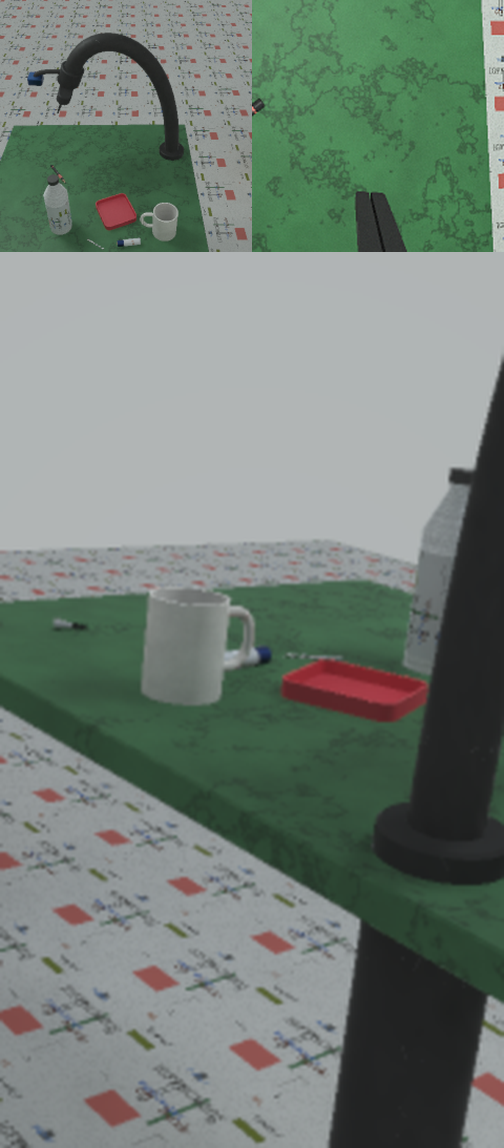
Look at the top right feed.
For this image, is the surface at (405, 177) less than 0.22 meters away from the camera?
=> no
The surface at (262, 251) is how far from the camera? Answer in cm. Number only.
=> 34.1
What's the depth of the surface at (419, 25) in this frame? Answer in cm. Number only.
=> 38.6
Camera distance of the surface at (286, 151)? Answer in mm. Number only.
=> 343
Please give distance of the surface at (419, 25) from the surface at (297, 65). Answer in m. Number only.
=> 0.140
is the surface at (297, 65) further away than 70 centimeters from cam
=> no
